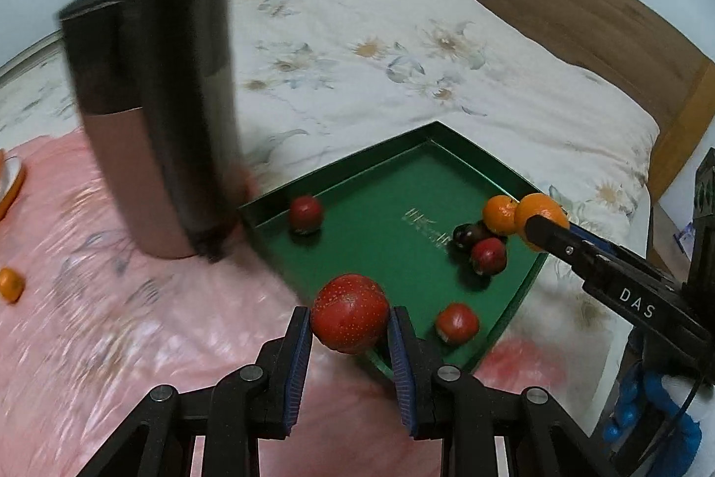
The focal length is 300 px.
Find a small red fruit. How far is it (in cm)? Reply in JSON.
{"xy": [350, 315], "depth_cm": 10.6}
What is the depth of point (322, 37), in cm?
57.6
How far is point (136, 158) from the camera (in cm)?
16.4
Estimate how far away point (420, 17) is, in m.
0.58
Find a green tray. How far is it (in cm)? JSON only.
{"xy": [393, 201], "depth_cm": 31.2}
